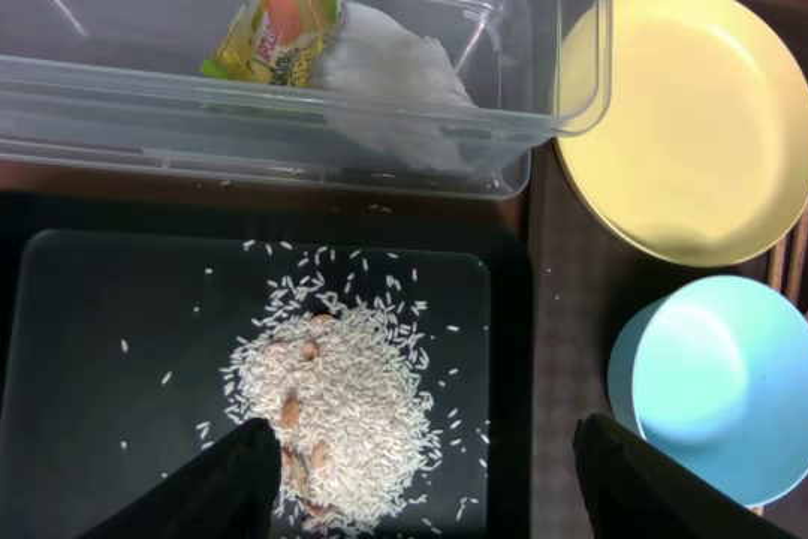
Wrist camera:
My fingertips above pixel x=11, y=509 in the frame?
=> Yes.
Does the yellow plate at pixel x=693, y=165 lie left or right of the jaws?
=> Right.
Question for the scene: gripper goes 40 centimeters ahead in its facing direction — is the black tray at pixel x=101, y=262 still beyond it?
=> No.
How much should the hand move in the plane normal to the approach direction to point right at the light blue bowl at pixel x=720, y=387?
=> Right by 18.4 centimeters, then down by 12.3 centimeters.
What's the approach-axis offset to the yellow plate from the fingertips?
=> 24.5 centimeters.
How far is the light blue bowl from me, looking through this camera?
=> 29.7 centimeters.
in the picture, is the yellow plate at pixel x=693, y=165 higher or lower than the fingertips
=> Higher.
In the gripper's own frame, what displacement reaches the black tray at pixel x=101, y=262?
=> Left by 16.6 centimeters, then down by 3.4 centimeters, then forward by 15.5 centimeters.
